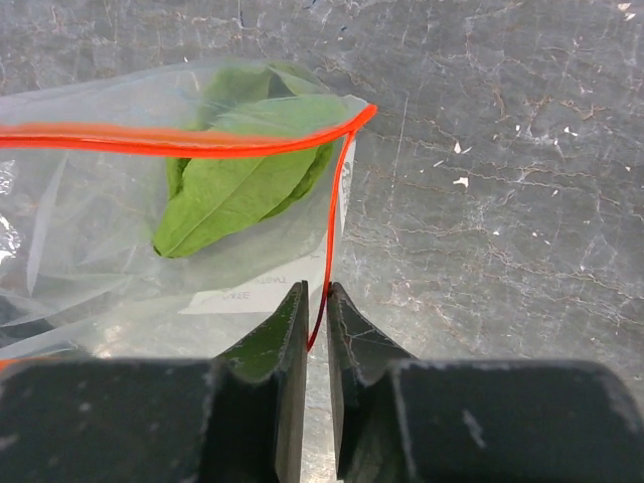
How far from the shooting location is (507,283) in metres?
0.298

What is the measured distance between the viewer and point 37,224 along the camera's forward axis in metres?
0.411

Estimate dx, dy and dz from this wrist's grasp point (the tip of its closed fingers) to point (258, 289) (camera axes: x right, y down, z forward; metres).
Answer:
(-0.057, 0.026, 0.211)

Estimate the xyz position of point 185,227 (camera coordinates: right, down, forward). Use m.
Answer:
(-0.102, -0.011, 0.295)

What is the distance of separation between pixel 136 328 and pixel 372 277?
0.838ft

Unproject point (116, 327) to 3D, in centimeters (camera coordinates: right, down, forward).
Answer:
(-21.7, 8.9, 41.2)

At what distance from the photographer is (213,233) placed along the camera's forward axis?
302 millimetres

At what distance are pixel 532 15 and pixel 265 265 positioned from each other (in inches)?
10.83

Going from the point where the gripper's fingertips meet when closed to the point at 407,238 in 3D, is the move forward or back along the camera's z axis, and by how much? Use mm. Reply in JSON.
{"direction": "forward", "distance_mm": 164}

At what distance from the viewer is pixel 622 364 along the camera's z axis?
286 millimetres

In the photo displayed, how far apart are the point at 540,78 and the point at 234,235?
262mm

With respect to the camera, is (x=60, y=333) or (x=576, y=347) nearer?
(x=576, y=347)

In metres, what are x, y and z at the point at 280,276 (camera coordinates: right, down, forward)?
(-0.037, 0.030, 0.353)

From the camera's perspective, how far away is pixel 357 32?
29.4 centimetres

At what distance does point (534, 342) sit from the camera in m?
0.301

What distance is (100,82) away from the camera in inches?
14.38

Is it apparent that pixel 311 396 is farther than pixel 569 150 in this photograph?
Yes

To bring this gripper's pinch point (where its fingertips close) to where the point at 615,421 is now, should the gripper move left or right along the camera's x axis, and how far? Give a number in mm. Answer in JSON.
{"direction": "right", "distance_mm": 26}

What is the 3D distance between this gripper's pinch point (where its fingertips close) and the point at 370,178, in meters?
0.181

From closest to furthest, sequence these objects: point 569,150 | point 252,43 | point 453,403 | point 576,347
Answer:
point 453,403, point 569,150, point 576,347, point 252,43

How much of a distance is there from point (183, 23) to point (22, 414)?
373 millimetres

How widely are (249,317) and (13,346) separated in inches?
11.88

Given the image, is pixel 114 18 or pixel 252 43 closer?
pixel 252 43

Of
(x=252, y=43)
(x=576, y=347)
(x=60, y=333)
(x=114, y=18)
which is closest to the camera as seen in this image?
(x=576, y=347)

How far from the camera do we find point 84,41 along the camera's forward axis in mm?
363

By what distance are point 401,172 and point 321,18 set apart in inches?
5.26

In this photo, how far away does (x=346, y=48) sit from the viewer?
0.299 m
